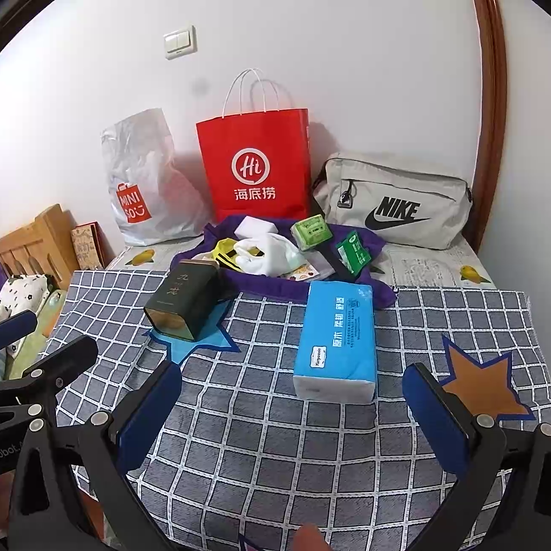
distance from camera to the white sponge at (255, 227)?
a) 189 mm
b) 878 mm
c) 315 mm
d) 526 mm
d) 526 mm

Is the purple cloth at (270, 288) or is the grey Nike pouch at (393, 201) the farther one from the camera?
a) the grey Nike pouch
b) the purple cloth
a) the grey Nike pouch

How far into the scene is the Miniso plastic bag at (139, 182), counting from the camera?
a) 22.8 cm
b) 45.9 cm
b) 45.9 cm

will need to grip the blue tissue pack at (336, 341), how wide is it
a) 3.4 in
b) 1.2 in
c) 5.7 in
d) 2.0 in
a) 3.4 in

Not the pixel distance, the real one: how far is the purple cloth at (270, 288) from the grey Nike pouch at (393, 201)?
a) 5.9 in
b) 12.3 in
b) 12.3 in

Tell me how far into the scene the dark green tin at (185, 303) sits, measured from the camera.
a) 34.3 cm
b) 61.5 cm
a) 34.3 cm

